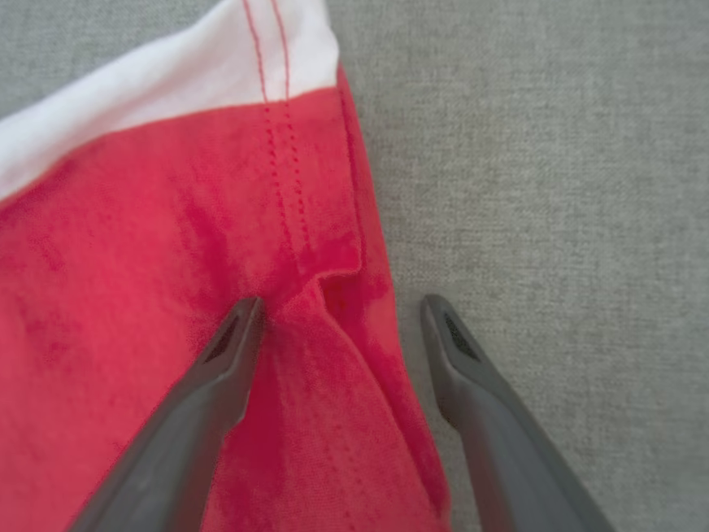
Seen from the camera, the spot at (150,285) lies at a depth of 11.2 cm.
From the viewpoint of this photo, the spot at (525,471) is 6.0 cm away.
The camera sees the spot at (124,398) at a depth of 10.9 cm.
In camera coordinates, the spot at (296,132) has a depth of 10.9 cm.
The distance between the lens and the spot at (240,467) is 10.2 cm.
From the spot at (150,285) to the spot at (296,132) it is 5.9 cm.
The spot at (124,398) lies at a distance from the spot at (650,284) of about 14.1 cm.
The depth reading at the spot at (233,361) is 8.4 cm.
